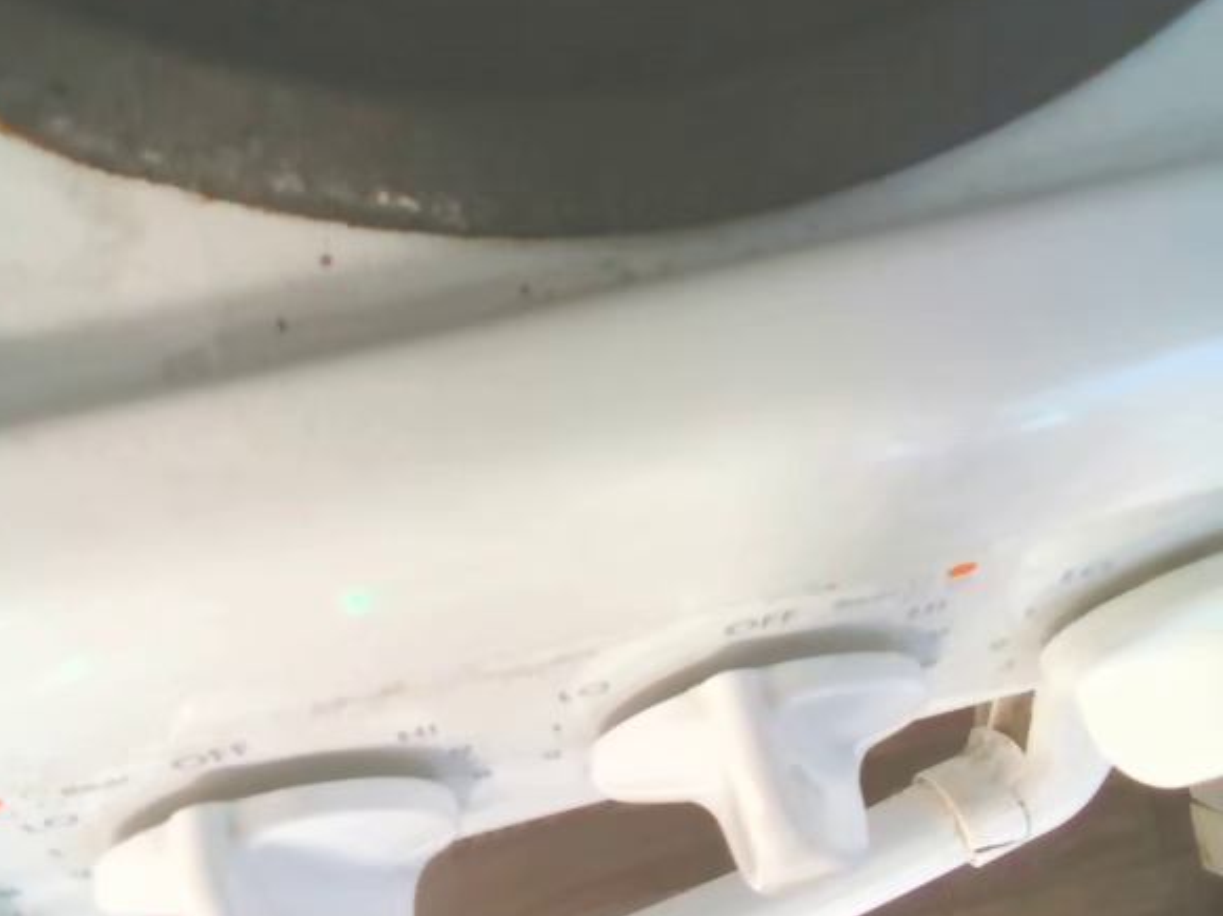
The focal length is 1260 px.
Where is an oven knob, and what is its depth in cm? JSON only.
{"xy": [327, 858], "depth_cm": 16.6}
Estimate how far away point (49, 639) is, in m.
0.12
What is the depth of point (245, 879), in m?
0.16
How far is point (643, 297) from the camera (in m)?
0.13
